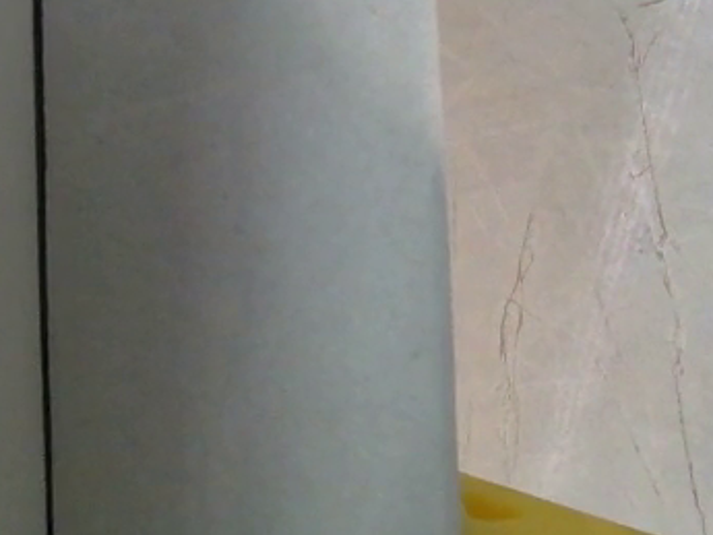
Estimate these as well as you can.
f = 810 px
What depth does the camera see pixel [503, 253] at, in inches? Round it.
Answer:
8 in or so.
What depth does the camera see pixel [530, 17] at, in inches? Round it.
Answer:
8 in or so.
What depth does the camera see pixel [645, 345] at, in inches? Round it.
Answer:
8 in or so.
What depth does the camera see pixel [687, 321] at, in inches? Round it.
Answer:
8 in or so.
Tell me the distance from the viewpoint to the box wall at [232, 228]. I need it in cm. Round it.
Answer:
Approximately 6 cm.
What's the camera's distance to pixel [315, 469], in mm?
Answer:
Roughly 63 mm from the viewpoint.
